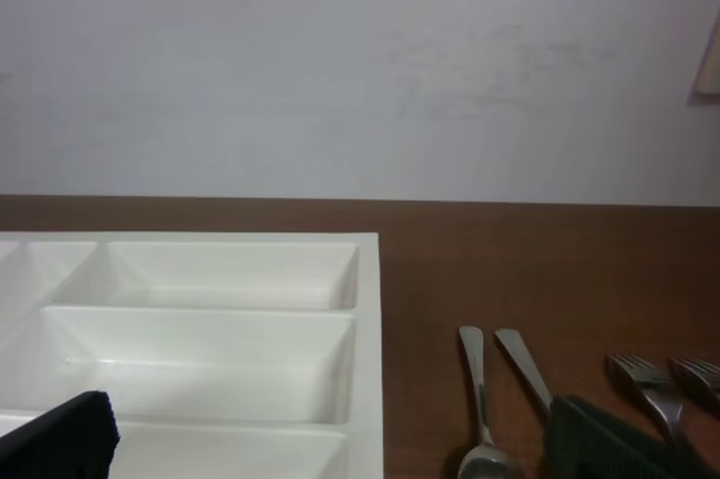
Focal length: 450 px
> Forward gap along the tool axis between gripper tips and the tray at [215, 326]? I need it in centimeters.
21 cm
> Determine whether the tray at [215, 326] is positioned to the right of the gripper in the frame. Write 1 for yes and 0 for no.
0
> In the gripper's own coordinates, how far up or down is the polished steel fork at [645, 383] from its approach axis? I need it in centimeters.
14 cm down
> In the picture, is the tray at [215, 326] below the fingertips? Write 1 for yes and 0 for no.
0
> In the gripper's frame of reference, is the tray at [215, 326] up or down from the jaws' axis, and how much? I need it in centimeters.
12 cm down
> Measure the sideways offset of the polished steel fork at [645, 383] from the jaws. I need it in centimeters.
22 cm right
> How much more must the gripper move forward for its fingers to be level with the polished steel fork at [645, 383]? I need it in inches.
7 in
